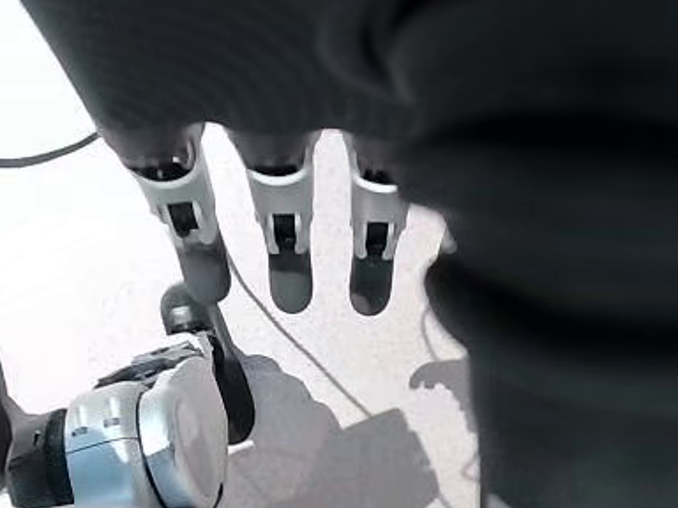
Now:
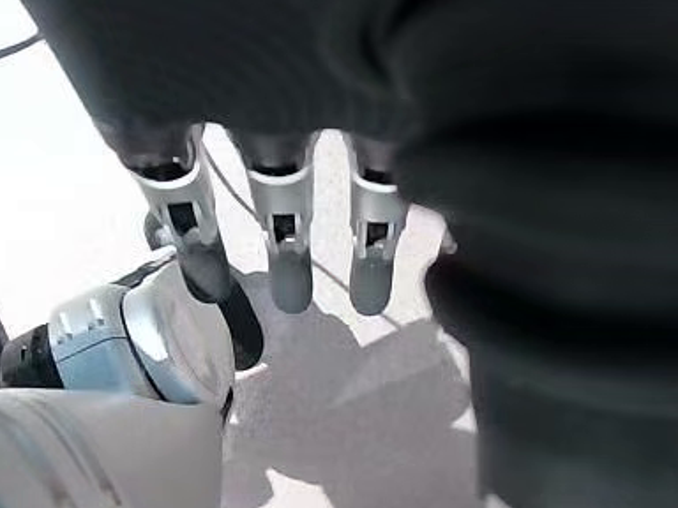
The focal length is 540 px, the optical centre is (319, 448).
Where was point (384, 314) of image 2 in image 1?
[370, 411]
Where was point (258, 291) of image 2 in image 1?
[255, 374]
